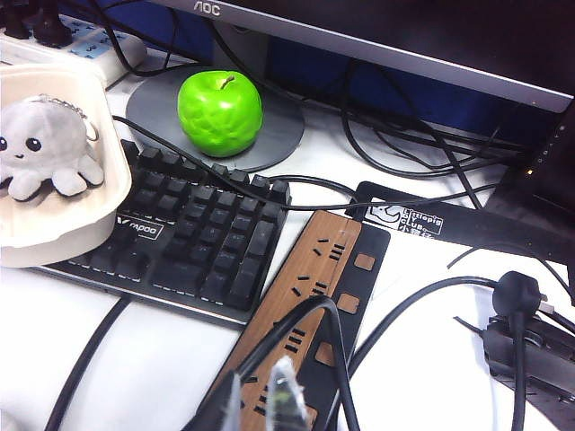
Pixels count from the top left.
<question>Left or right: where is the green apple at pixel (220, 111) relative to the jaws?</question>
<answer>Left</answer>
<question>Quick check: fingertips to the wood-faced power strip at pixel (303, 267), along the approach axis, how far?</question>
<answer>About 18.3cm</answer>
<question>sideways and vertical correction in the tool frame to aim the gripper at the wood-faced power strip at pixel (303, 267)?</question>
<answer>Right by 1.3cm; down by 11.6cm</answer>
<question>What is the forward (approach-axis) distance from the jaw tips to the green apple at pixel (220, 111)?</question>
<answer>About 29.3cm</answer>
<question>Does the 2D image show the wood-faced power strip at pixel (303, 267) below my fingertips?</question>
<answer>No</answer>
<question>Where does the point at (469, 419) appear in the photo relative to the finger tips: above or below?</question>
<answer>Below</answer>
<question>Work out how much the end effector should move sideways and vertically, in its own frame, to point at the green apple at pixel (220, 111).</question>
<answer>Left by 6.1cm; down by 3.0cm</answer>
